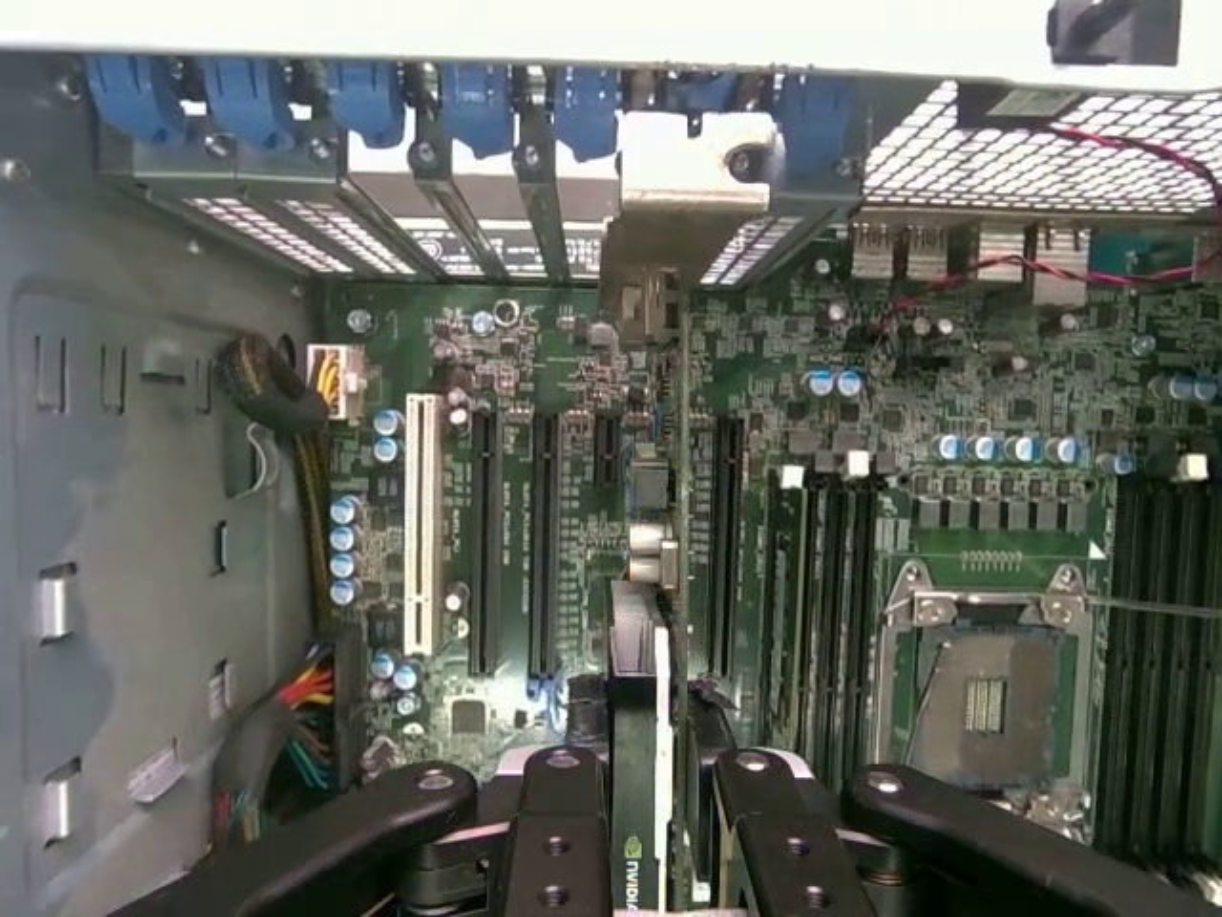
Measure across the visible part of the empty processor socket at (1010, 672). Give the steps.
True span ≈ 7.6 cm
Opposite edges: (880, 668), (1089, 676)
Span in the image = √((1089 − 880)² + (676 − 668)²) = 209 px
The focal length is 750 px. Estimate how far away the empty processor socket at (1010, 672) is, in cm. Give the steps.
Depth = focal length × true span ÷ span in the image = 750 × 7.6 ÷ 209 = 27.3 cm
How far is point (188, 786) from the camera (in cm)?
18.5
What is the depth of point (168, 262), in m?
0.171
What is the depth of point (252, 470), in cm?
21.7
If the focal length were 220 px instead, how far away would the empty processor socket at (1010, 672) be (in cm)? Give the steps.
Depth = focal length × true span ÷ span in the image = 220 × 7.6 ÷ 209 = 8.0 cm
